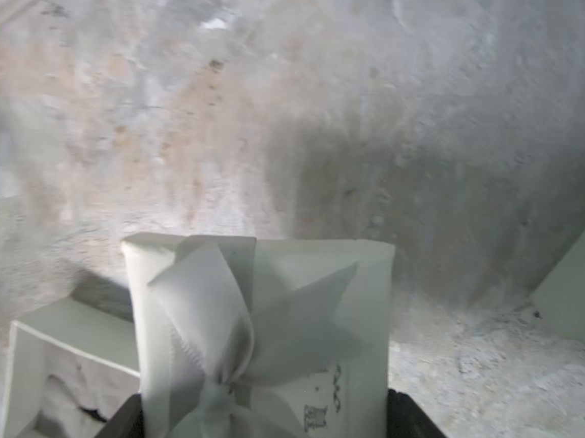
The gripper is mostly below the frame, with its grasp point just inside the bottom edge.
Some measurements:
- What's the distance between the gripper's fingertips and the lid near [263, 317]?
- 37 mm
